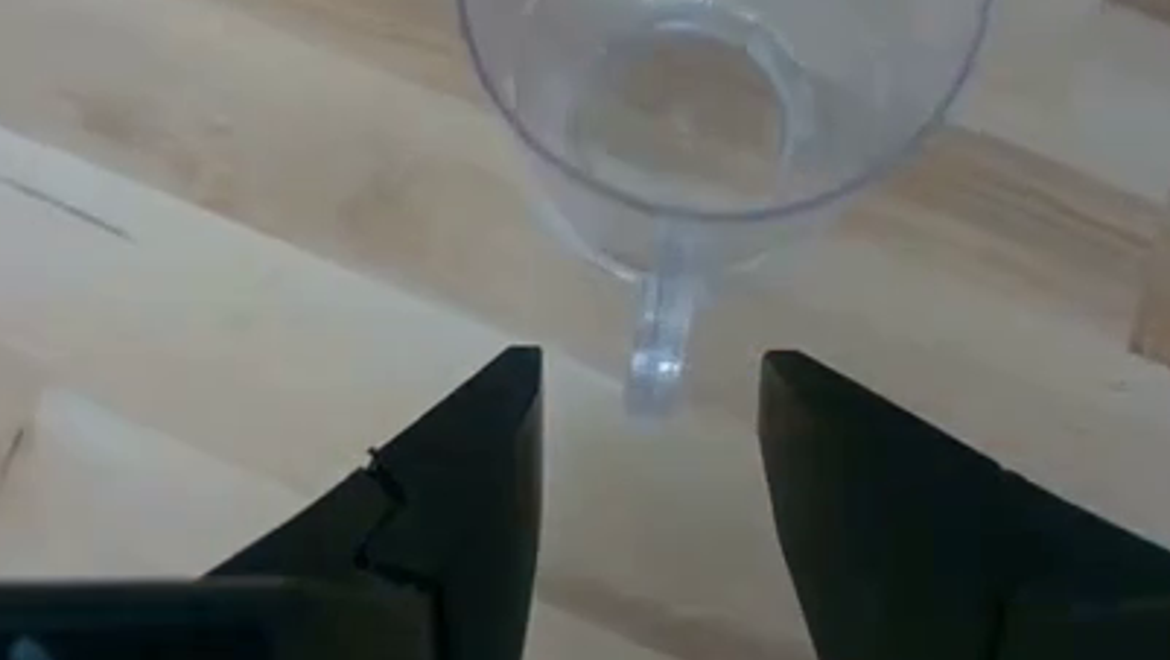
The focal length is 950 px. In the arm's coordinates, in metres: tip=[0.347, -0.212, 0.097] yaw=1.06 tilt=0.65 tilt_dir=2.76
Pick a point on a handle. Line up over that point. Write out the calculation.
Handle: pixel (655, 346)
Going straight down, the gripper lands at: (661, 442)
Offset right in the image ~ 0.000 m
Offset up in the image ~ 0.019 m
Image right, in the arm's axes = (cos(yaw), sin(yaw)) = (cos(1.06), sin(1.06)) = (0.489, 0.872)
Image up, in the arm's axes = (-sin(yaw), cos(yaw)) = (-0.872, 0.489)
Move = offset right * image right + offset up * image up = 0.000 * (0.489, 0.872) + 0.019 * (-0.872, 0.489) = (-0.017, 0.009) m
Goal = tip + move = (0.347, -0.212) + (-0.017, 0.009) = (0.330, -0.203) m
Distance to move = sqrt((-0.017)**2 + 0.009**2) = 0.019 m
Lined up before the move (within 0.02 m)? 0.019 < 0.02, so yes
